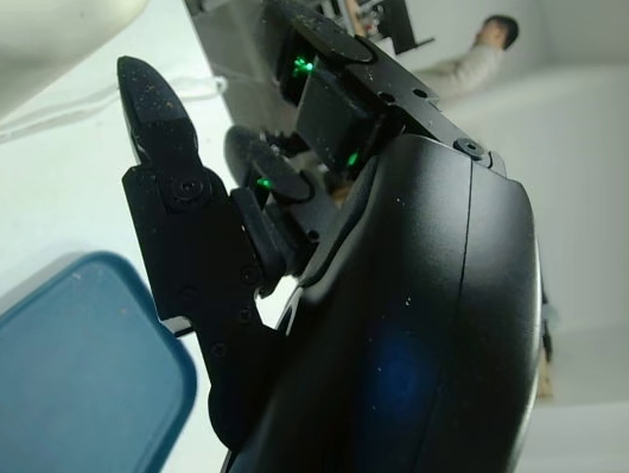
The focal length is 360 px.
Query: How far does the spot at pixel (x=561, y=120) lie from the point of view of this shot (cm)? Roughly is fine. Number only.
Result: 339
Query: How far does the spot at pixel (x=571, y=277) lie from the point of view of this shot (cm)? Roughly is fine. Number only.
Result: 380
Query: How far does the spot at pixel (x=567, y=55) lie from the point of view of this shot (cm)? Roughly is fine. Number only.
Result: 335
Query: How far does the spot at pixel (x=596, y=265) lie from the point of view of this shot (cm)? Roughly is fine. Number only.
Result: 373
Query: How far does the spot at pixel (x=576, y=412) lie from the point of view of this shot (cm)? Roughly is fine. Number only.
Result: 355
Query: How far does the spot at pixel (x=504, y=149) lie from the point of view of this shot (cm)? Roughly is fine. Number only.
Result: 354
